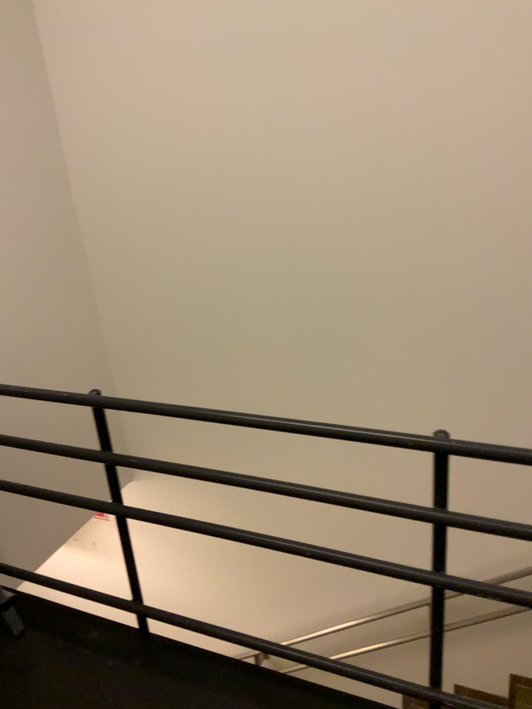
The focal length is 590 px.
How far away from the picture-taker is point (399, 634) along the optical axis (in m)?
3.13

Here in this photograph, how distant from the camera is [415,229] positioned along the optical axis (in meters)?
2.31

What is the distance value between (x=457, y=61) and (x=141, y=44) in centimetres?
131

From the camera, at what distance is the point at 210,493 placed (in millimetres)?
3285

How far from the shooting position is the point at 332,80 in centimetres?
222

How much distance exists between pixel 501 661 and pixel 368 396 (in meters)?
1.50

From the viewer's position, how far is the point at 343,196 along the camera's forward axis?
2.38 m

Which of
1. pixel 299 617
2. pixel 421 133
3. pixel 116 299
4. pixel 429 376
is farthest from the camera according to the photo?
pixel 299 617

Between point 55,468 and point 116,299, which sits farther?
point 116,299

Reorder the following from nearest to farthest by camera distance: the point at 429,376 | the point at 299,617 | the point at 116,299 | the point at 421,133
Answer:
the point at 421,133 < the point at 429,376 < the point at 116,299 < the point at 299,617

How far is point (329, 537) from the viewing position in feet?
9.79

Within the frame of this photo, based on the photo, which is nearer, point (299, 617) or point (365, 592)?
point (365, 592)

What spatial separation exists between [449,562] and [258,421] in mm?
1848

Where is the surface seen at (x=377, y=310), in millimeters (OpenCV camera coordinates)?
(478, -156, 2498)

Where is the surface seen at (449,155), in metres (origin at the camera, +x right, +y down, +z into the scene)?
(0.68, -0.70, 2.15)

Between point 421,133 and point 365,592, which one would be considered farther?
point 365,592

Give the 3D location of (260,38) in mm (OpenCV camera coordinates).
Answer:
(-17, -1198, 2279)

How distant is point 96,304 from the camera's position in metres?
3.09

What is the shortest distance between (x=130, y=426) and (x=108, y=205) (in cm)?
109

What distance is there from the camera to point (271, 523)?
10.3 ft

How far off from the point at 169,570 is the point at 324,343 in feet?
6.69

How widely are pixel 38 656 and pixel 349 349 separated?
165 cm

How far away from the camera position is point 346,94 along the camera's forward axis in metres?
2.22
